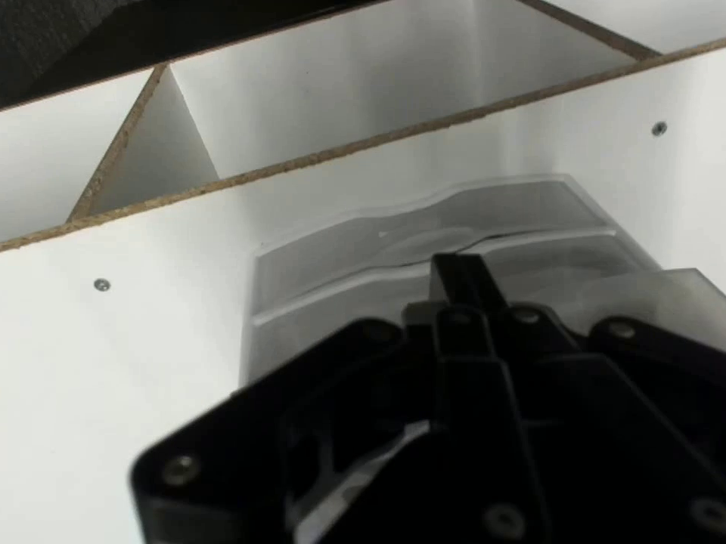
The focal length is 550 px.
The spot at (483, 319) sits 12.8 cm from the camera.
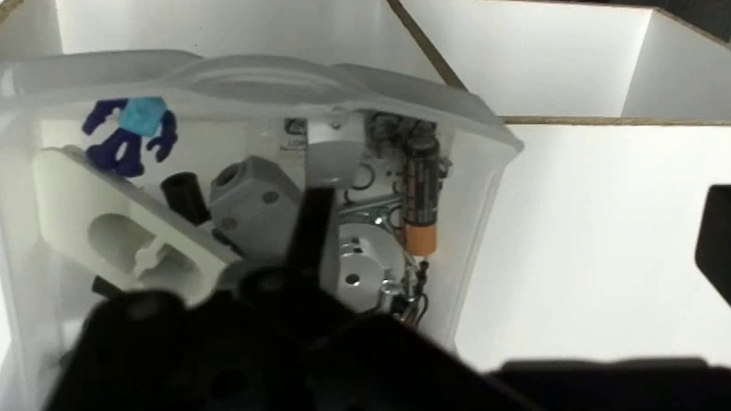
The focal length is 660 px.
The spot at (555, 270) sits 46.4 cm from the camera.
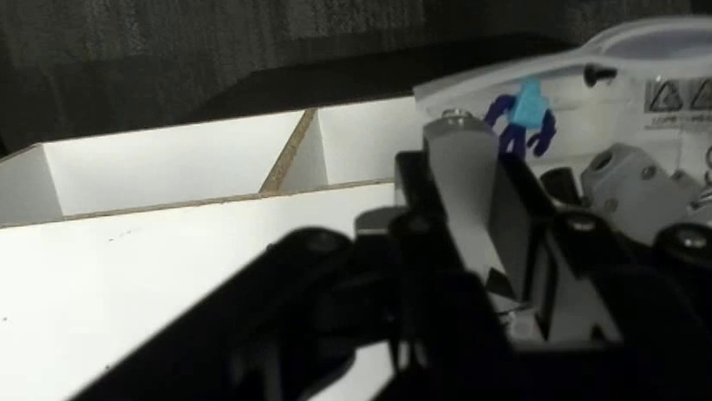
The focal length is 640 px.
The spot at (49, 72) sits 108.4 cm from the camera.
